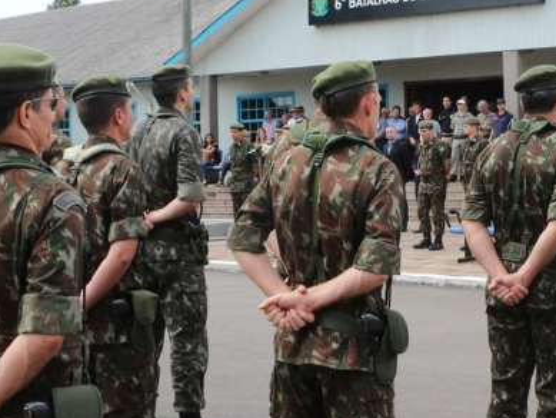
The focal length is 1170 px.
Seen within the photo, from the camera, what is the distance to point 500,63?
87.9 feet

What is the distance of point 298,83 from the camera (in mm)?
30778

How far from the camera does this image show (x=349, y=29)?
88.9 feet

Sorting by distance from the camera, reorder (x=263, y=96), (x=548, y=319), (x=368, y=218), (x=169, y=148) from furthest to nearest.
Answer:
(x=263, y=96) → (x=169, y=148) → (x=548, y=319) → (x=368, y=218)

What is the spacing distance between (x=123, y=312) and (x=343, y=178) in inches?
63.6

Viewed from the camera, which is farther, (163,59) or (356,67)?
(163,59)

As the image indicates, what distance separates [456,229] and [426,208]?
15.0 feet

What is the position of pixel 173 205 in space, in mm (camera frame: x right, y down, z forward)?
(-568, -20, 6592)

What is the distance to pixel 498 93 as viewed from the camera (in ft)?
91.8

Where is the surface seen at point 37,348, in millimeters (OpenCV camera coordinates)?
(-612, 359, 3122)

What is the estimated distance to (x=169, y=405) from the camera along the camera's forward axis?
332 inches

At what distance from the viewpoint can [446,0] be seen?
82.4ft

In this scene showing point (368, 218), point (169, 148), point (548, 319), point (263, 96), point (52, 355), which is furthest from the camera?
point (263, 96)

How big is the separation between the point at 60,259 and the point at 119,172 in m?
2.33

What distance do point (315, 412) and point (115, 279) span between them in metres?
1.35

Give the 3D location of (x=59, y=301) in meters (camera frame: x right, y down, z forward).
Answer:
(-0.56, 0.24, 3.14)

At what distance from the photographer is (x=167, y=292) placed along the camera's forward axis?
22.6 feet

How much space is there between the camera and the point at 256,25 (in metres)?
29.0

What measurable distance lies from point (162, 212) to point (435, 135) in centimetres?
1070

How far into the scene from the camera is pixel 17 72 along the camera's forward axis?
10.8 ft

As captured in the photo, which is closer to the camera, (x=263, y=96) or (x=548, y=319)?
(x=548, y=319)

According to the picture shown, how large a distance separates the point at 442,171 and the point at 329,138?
12.8m

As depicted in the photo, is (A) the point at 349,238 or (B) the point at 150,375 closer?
(A) the point at 349,238
